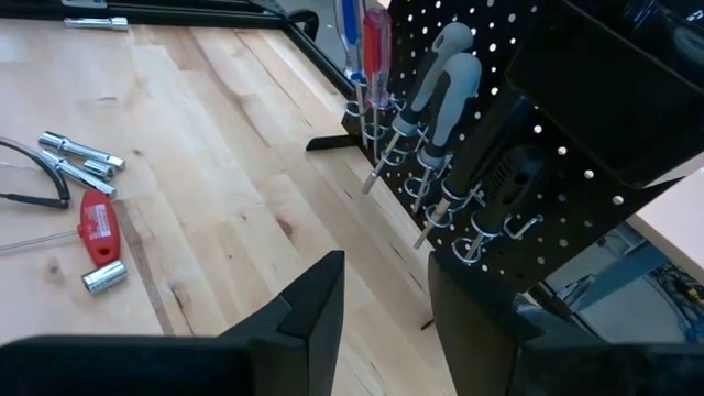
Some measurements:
**Question:** Is the peg board at [575, 196] inside 0.3 m of the manipulator's finger tips? True or false?
**Answer:** True

**Question:** How far must the jaws travel forward to reach the level of the red handle at [99, 229]? (in meters)
**Answer:** Roughly 0.161 m

**Question:** Could you tell me how far to the left or right the red handle at [99, 229] is from the fingers? (in meters)
**Answer:** 0.216 m left

